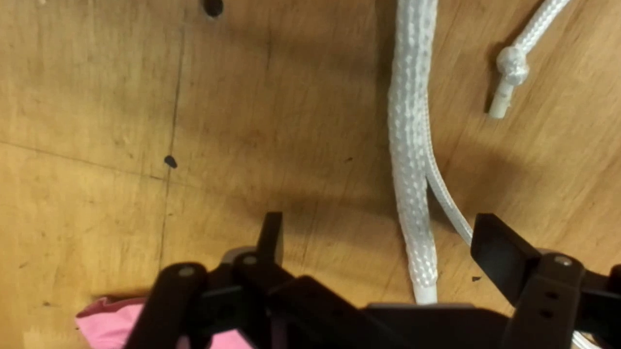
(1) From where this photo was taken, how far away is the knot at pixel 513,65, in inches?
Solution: 5.4 in.
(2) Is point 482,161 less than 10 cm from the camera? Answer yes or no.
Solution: No.
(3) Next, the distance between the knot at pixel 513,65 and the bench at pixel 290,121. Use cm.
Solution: 9.0 cm.
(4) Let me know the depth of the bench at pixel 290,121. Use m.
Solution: 0.155 m.
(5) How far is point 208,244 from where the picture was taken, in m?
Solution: 0.183 m.
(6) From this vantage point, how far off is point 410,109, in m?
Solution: 0.145 m.
